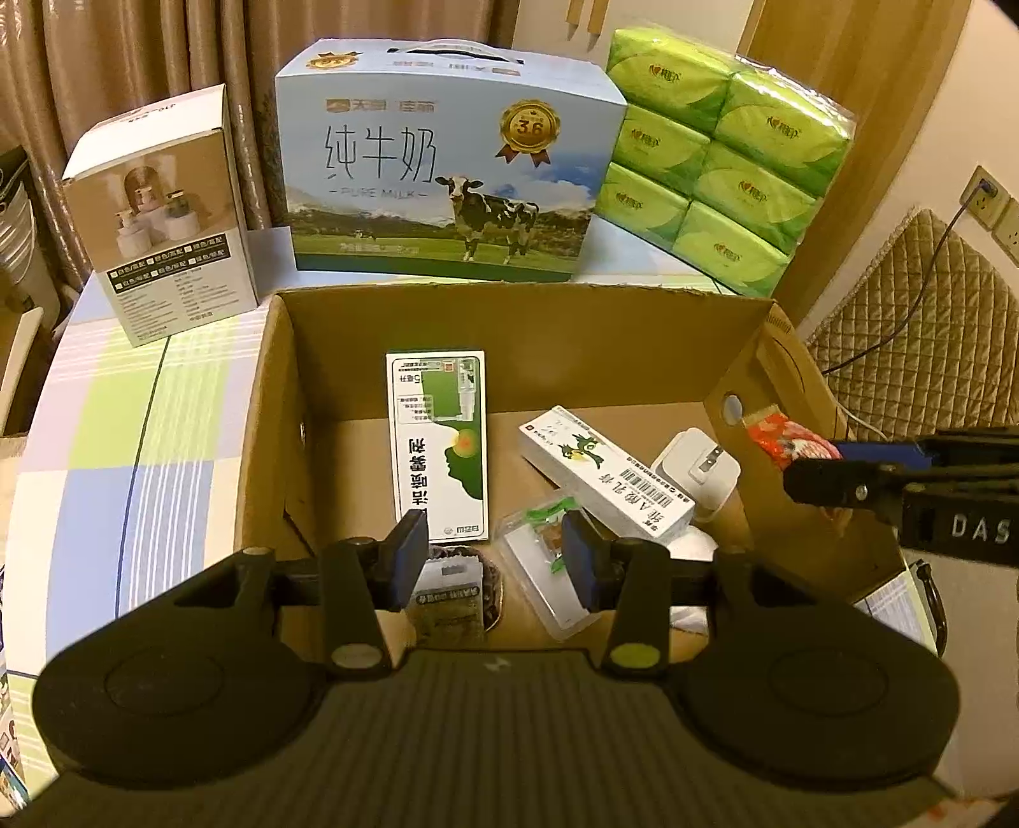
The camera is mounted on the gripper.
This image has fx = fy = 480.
Looking at the green-and-white carton, how wide is it? approximately 5 centimeters
Estimate the distance between the camera and the white product box seen at column 159, row 223. approximately 27 centimeters
Can you measure the white plug adapter seen at column 697, row 464 to the open cardboard box seen at column 274, row 407? approximately 28 centimeters
how long the green-and-white carton is? approximately 11 centimeters
ok so the white tube box seen at column 605, row 475 and the blue milk carton case, which one is further away from the camera in this shot the blue milk carton case
